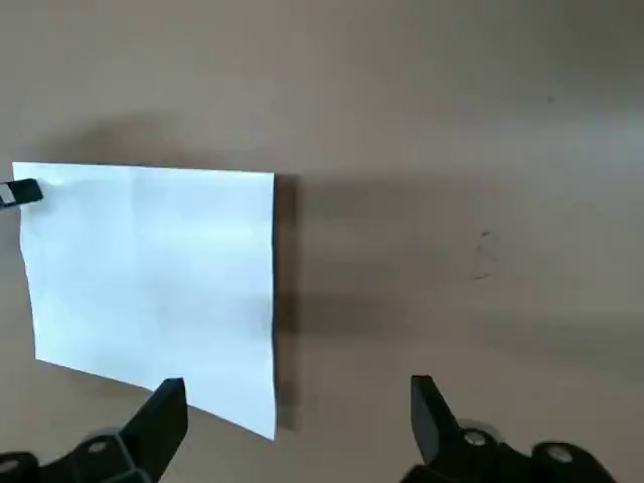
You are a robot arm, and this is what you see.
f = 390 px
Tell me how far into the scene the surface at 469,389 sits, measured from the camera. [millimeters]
It's 262 millimeters away.
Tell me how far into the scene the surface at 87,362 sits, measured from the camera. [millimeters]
It's 391 millimeters away.
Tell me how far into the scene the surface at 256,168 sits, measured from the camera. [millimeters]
It's 288 millimeters away.
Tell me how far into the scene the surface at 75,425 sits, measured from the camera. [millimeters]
It's 419 millimeters away.
